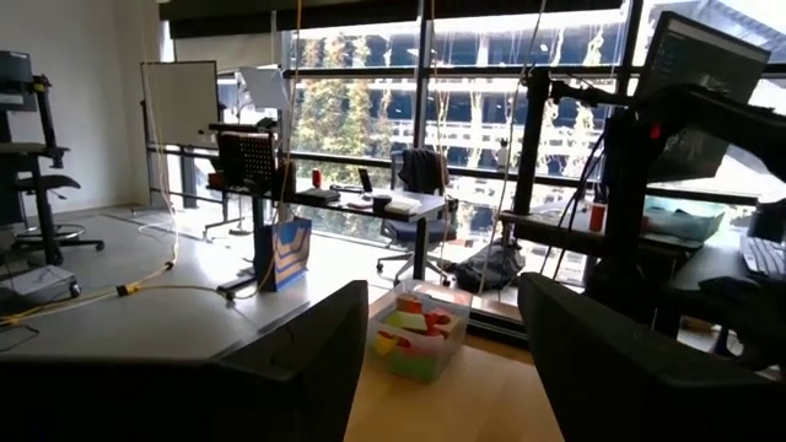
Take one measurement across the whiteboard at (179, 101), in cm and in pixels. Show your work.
True span ≈ 71.5 cm
Opposite edges: (179, 63), (181, 144)
Span in pixels = √((181 - 179)² + (144 - 63)²) = 81 px
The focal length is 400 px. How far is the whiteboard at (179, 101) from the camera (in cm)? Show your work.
Depth = focal length × true span / span in pixels = 400 × 71.5 / 81 = 353.1 cm
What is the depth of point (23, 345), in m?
2.12
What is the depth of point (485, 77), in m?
3.19
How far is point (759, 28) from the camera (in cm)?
256.3
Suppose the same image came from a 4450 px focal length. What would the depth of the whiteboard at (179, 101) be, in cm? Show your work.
Depth = focal length × true span / span in pixels = 4450 × 71.5 / 81 = 3928.1 cm
